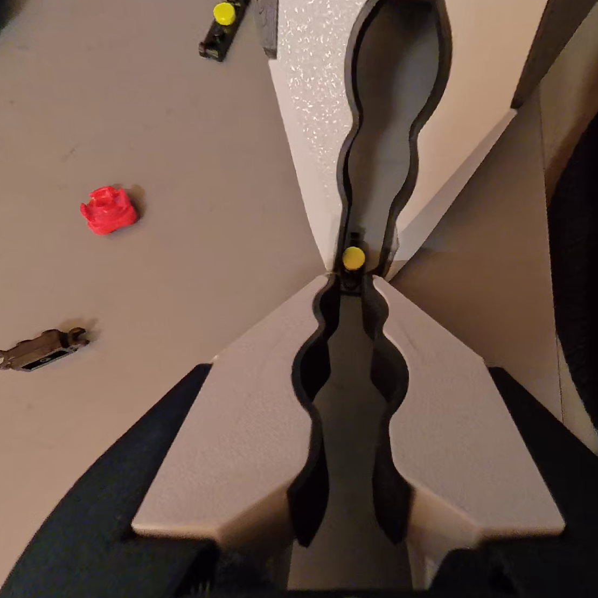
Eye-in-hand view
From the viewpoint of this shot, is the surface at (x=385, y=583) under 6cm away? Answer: No
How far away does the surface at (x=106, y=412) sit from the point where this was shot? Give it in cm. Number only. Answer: 14.9
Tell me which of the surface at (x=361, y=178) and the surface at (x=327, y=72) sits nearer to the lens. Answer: surface at (x=327, y=72)
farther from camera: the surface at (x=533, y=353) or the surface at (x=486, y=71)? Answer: surface at (x=533, y=353)
